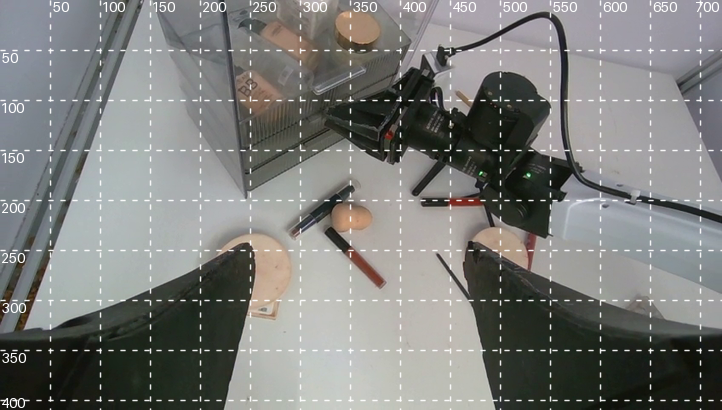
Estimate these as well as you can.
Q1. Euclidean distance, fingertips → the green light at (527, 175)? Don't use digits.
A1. Twenty-seven centimetres

